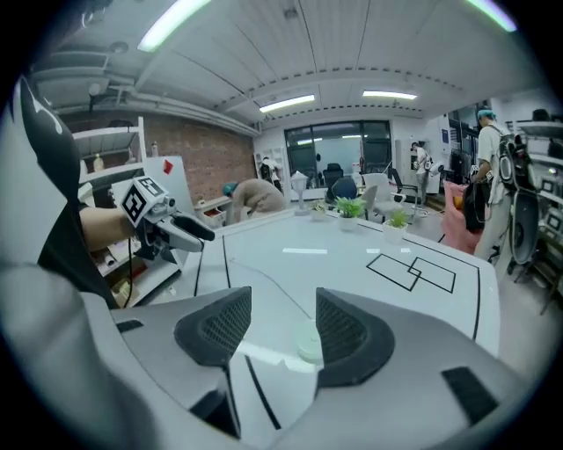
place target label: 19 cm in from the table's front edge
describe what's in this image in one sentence A fisheye view from a gripper over a white table with black outlined squares and small potted plants, in a workshop-like room with several people, shelves and a brick wall.
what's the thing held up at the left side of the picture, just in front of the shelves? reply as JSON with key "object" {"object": "hand-held gripper with a black and white marker cube on it"}
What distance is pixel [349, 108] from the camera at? 3.09 m
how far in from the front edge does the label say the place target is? The label says 19 cm in from the front edge.
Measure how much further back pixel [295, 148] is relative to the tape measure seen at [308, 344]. 4.23 m
